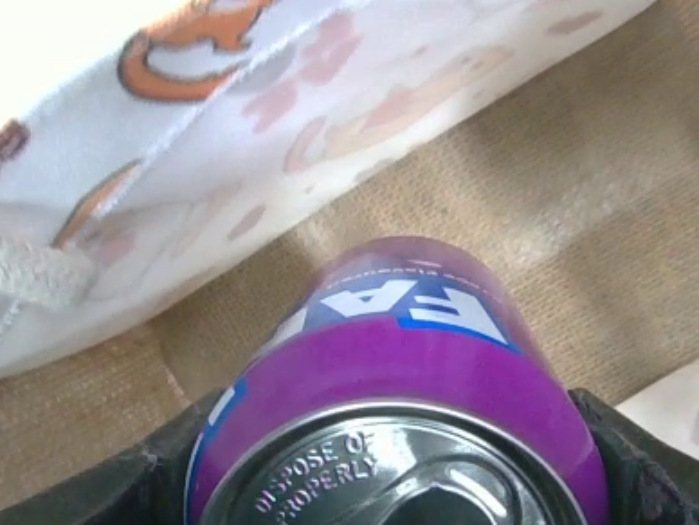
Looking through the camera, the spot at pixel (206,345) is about 0.26 m away.
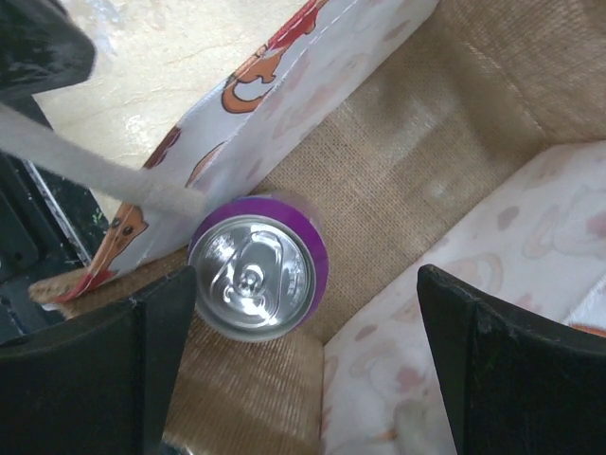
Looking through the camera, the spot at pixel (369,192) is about 0.26 m away.
